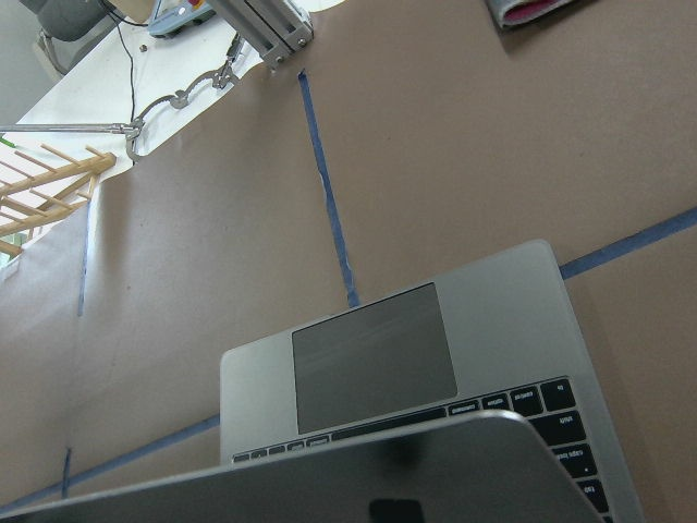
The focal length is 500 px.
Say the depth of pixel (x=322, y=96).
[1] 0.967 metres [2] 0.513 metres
[2] 0.513 metres
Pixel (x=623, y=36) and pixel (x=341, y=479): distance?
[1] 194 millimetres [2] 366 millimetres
[2] 366 millimetres
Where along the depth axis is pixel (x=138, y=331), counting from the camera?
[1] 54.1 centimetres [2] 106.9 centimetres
[1] 54.1 centimetres
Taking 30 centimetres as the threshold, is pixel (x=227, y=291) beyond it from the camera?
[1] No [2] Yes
[2] Yes
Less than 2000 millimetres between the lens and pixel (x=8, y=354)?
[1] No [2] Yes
[2] Yes
